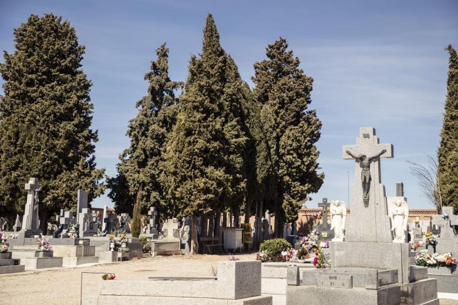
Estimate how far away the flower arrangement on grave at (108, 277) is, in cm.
972.7
